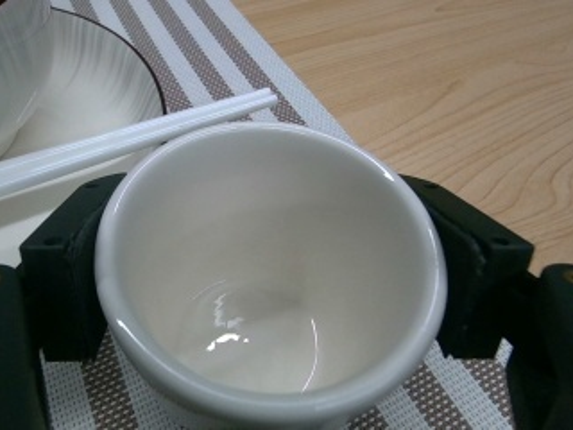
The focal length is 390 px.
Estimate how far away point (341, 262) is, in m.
0.104
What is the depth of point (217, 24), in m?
0.236
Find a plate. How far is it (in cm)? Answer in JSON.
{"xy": [95, 99], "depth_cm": 17.7}
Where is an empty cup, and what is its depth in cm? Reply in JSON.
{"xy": [274, 206], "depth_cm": 10.7}
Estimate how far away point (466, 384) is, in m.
0.123
